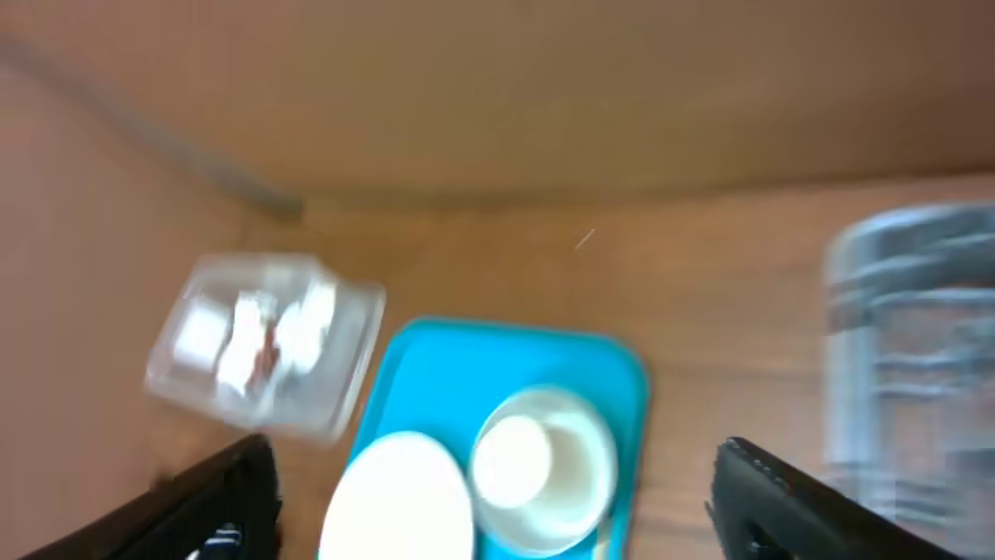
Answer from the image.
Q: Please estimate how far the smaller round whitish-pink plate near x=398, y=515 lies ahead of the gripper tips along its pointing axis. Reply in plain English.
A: The approach-axis offset between the TCP and the smaller round whitish-pink plate near x=398, y=515 is 272 millimeters.
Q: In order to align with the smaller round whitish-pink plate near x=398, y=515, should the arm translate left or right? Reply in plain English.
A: The side of the gripper that the smaller round whitish-pink plate near x=398, y=515 is on is the left.
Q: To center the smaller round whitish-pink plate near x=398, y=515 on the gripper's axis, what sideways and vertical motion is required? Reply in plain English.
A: In the gripper's own frame, pointing the fingers straight at the smaller round whitish-pink plate near x=398, y=515 calls for a shift of 92 millimeters to the left and 337 millimeters down.
